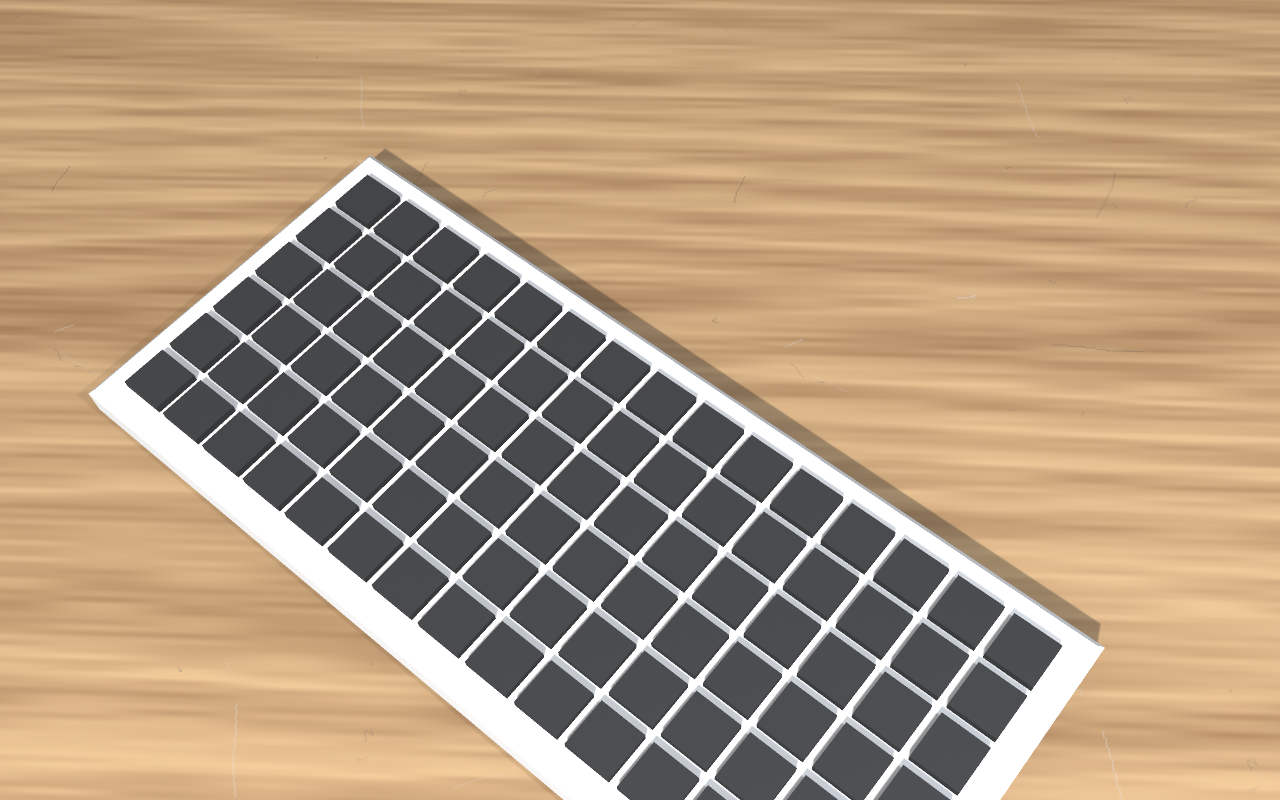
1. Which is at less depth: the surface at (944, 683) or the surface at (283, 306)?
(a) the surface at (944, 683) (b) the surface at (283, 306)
a
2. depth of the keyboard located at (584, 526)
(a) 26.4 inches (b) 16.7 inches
b
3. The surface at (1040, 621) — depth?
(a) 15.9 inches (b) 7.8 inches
a
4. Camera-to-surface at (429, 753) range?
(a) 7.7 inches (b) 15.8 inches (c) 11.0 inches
b
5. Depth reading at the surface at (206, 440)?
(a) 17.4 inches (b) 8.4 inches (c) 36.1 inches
a
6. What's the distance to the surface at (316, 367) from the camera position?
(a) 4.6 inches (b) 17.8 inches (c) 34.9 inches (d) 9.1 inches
b
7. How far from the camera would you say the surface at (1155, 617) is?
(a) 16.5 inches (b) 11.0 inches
a
